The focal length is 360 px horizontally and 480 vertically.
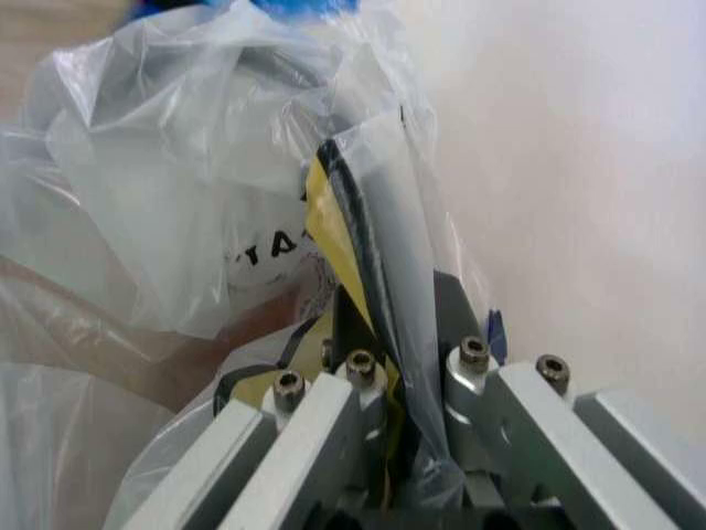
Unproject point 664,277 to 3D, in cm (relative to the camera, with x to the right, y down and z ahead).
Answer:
(29.3, 0.7, 32.8)

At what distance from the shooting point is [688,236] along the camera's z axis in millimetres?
310

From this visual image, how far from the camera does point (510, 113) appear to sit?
15.50 inches

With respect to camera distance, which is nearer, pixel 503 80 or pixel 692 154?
pixel 692 154

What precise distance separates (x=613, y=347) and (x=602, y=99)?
18.9 centimetres

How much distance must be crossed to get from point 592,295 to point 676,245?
0.253ft

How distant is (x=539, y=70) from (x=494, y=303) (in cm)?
20.4

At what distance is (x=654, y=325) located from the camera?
0.34m

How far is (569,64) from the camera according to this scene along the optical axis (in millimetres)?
344

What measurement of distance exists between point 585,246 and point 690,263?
0.265ft

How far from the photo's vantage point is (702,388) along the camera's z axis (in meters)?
0.33

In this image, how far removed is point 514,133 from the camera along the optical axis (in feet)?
1.30

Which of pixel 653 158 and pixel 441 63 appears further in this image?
pixel 441 63

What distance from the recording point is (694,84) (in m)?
0.29

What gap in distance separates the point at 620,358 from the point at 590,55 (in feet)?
0.76

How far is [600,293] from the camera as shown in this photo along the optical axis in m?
0.37

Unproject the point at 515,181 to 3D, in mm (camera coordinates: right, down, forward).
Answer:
(189, -73, 405)

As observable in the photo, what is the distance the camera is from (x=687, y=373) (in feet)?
1.08

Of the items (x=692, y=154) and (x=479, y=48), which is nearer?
(x=692, y=154)

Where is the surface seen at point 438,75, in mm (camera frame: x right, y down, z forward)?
(111, -180, 446)

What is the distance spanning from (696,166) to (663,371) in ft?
0.49
